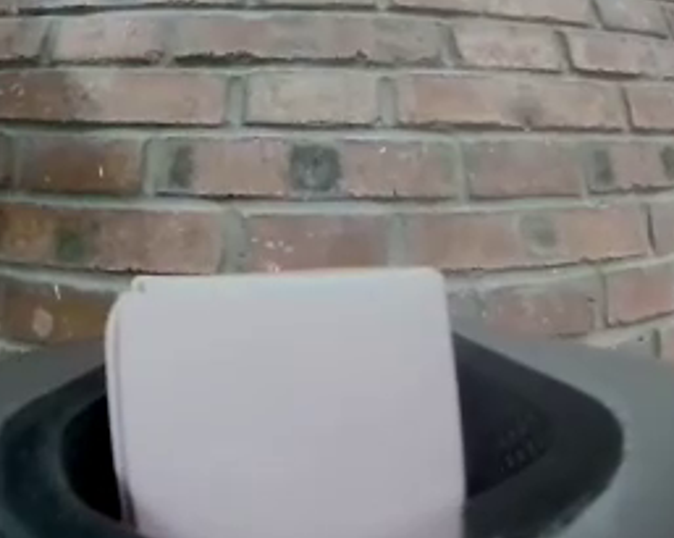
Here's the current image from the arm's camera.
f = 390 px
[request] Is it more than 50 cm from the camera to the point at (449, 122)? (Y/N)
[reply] N
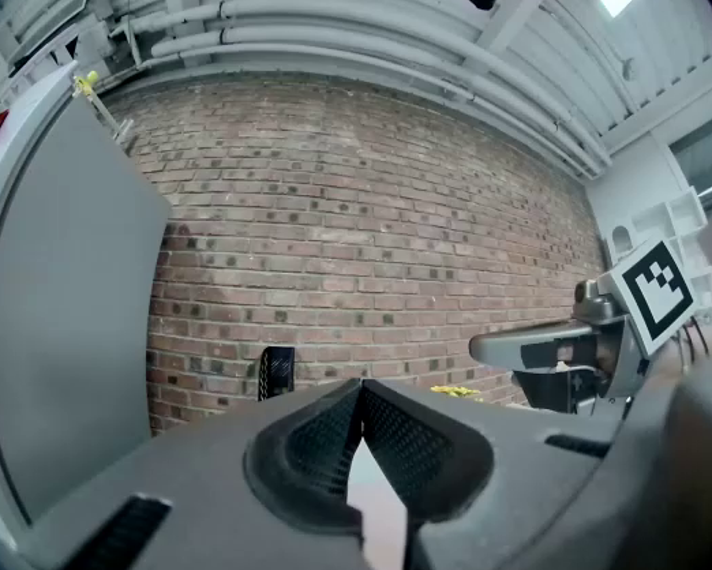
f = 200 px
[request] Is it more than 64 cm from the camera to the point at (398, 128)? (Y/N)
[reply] Y
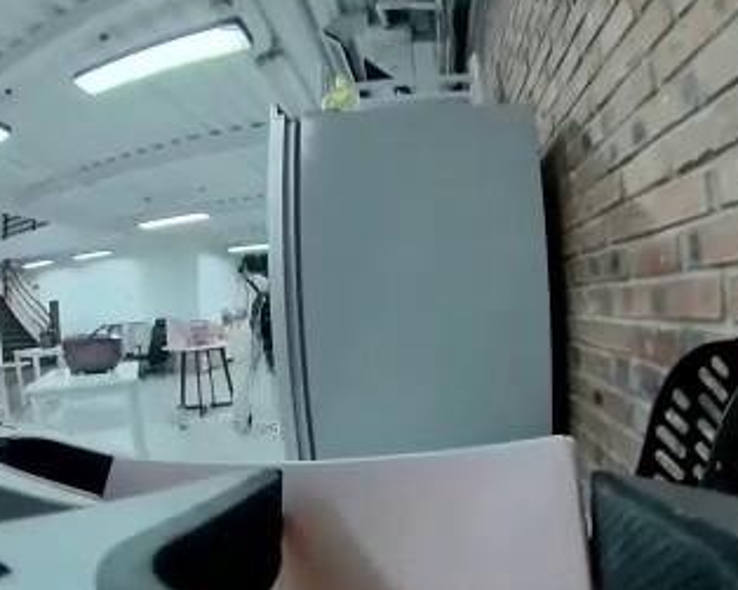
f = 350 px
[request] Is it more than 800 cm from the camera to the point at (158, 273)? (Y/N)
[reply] N
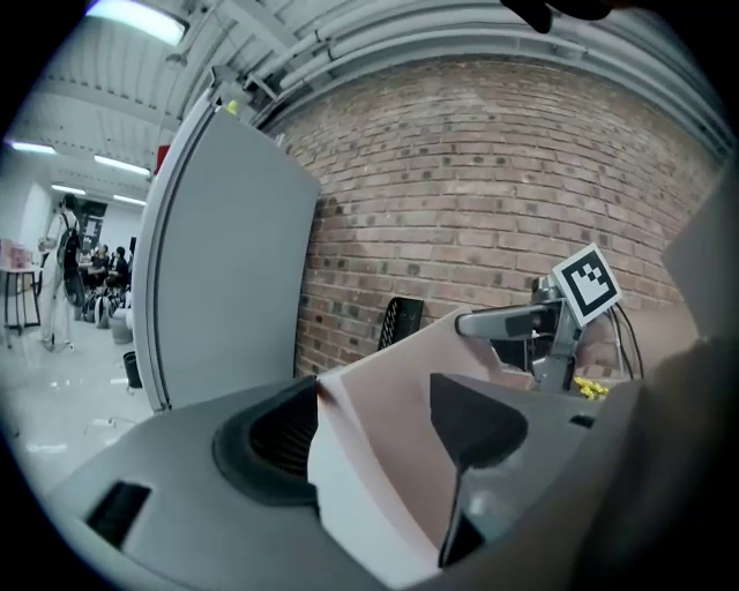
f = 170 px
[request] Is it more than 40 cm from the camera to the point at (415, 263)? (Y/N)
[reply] Y
